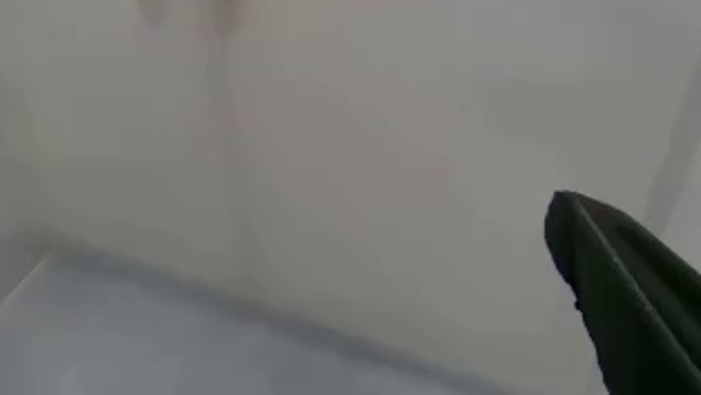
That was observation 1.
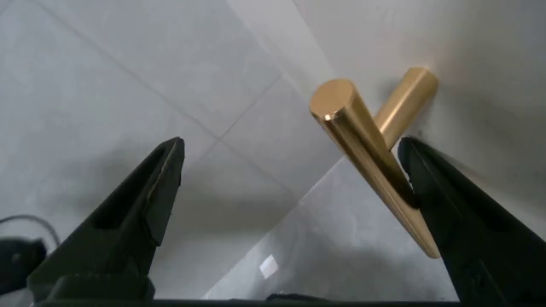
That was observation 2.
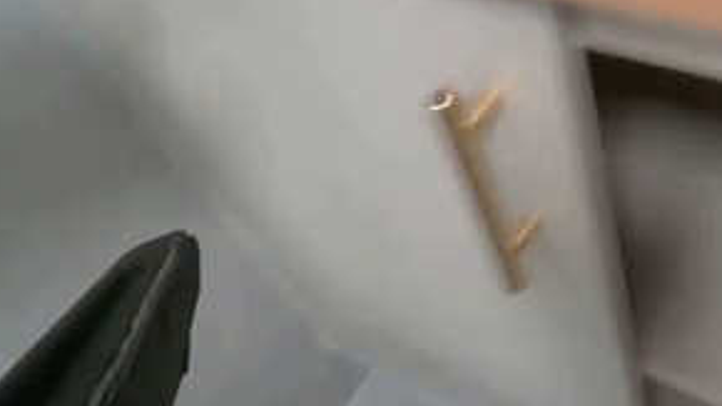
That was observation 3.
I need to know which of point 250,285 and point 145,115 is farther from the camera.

Point 250,285.

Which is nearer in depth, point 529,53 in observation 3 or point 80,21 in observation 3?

Point 529,53 in observation 3.

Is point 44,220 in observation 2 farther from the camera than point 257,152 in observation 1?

No.

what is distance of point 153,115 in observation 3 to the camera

736 millimetres.

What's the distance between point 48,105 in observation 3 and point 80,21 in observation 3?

90 millimetres.

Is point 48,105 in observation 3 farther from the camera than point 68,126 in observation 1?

No.

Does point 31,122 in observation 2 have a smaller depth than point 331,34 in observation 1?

Yes.

